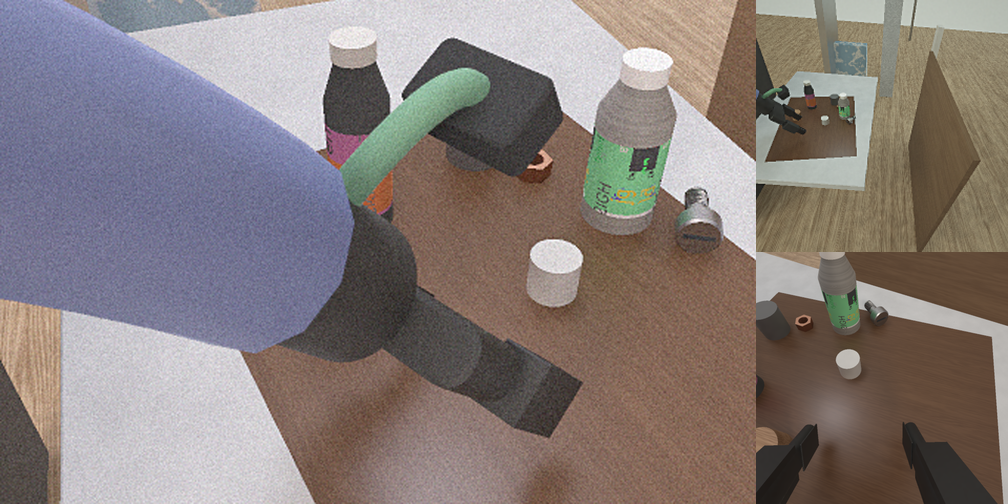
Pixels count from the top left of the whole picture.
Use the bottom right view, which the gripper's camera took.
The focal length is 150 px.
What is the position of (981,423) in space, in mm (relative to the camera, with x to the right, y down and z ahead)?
(125, 57, 199)

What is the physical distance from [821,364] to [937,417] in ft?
0.60

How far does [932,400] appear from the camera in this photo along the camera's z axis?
0.21 metres

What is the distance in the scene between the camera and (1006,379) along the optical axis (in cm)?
23.3

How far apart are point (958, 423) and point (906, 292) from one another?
596 millimetres

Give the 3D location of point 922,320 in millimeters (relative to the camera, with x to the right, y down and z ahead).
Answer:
(75, -106, 286)

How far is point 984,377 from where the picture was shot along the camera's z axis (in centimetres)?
23.3

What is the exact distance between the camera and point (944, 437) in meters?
0.19

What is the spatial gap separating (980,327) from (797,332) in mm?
328

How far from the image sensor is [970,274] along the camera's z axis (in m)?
0.50

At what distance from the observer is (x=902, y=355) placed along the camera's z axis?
0.24 metres

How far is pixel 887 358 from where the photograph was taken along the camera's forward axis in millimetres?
240

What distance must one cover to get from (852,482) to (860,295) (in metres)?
0.33

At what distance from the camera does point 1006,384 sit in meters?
0.23

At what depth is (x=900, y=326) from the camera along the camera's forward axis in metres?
0.28

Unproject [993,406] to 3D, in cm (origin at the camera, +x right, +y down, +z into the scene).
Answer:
(14.7, 3.8, 21.2)

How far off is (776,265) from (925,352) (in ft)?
1.40
